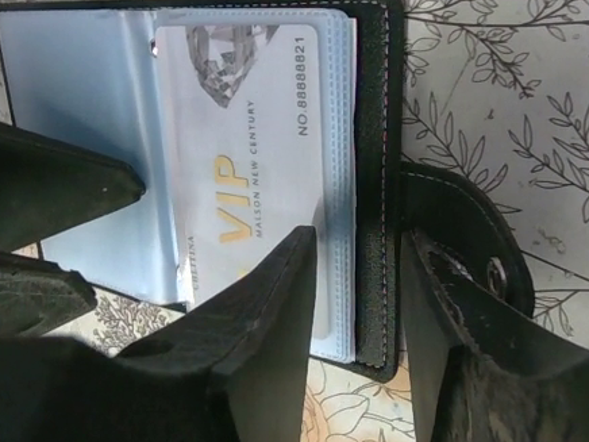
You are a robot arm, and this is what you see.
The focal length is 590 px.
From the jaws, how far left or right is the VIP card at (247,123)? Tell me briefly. 0.030 m to the left or so.
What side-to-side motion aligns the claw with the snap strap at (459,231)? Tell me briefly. 0.025 m to the right, roughly.
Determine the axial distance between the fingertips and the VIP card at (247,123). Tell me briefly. Roughly 0.030 m.
